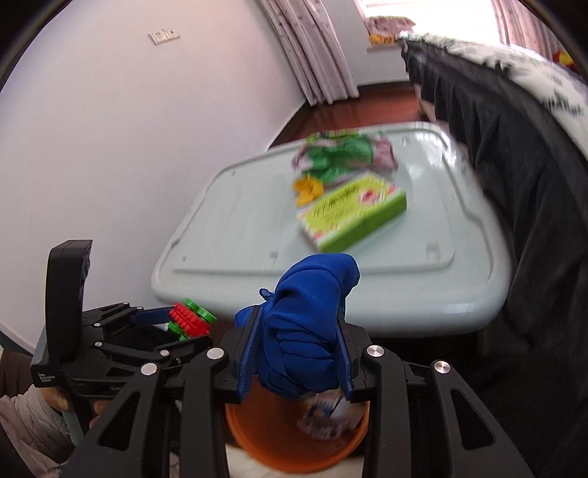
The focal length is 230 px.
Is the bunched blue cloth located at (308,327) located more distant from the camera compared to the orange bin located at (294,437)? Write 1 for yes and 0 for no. 0
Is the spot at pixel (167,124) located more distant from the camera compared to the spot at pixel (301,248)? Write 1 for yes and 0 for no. 1
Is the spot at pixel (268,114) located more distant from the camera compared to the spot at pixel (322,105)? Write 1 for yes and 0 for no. 0
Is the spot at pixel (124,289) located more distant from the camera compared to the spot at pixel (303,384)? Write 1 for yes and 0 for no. 1
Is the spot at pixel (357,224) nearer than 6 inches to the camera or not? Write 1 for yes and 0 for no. 0
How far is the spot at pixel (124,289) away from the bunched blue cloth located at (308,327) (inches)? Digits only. 30.4
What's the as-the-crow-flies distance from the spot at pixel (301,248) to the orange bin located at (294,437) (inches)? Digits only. 15.4
